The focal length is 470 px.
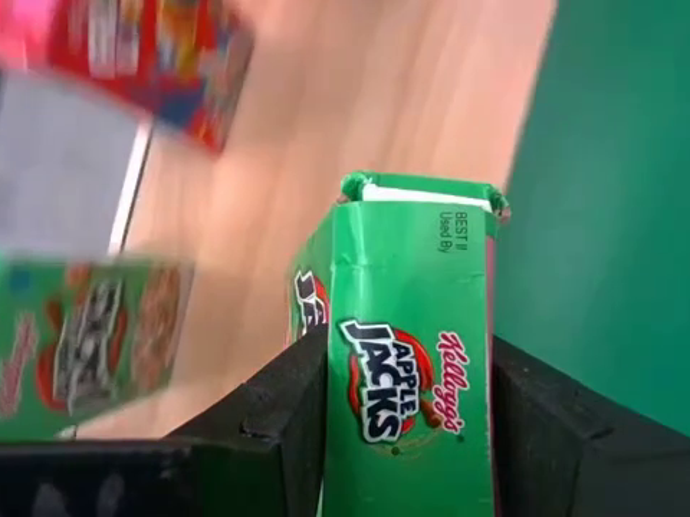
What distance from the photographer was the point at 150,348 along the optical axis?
23.0 cm

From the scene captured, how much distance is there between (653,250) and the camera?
0.844 feet

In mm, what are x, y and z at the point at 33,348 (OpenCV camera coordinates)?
(-106, 31, 160)

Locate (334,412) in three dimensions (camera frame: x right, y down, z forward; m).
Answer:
(-0.002, 0.026, 0.079)

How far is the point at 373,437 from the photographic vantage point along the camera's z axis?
0.249 feet

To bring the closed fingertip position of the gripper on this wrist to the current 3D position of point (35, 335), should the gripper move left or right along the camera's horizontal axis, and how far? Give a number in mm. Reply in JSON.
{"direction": "left", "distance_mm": 118}

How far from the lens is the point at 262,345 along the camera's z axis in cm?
25.1

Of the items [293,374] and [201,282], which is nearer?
[293,374]

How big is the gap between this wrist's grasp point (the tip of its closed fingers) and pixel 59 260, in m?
0.127

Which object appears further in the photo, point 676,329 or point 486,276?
point 676,329

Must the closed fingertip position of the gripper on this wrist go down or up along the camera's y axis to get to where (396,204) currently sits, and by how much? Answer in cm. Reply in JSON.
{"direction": "up", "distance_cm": 3.0}

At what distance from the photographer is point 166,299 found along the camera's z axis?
233 millimetres

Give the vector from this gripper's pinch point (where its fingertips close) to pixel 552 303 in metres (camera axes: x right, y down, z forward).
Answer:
(0.107, 0.006, 0.156)

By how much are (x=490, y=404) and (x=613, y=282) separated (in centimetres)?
22.0

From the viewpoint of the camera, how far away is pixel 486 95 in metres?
0.235

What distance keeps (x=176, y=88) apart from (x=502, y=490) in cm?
19.5

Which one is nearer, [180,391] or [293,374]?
[293,374]

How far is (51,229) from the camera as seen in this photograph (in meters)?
0.308

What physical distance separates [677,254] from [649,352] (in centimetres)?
5.7

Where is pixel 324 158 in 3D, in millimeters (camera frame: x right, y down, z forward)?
(-11, -53, 248)

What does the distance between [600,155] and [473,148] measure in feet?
0.283

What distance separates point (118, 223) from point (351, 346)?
0.255m

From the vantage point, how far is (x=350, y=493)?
0.247 feet

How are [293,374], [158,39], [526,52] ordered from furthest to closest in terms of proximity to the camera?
1. [526,52]
2. [158,39]
3. [293,374]

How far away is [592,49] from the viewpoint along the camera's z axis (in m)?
0.265

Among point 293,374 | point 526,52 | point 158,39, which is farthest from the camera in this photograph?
point 526,52
